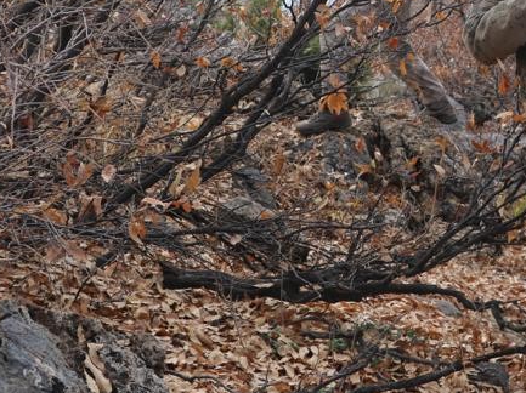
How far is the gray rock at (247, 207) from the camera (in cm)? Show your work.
Edges: (225, 200), (269, 218)
Actual span ≈ 25.1 cm
Span in pixels = √((269 - 225)² + (218 - 200)²) = 48 px
Focal length ≈ 940 px
Distance from the camera = focal length × actual span / span in pixels = 940 × 25.1 / 48 = 491.5 cm
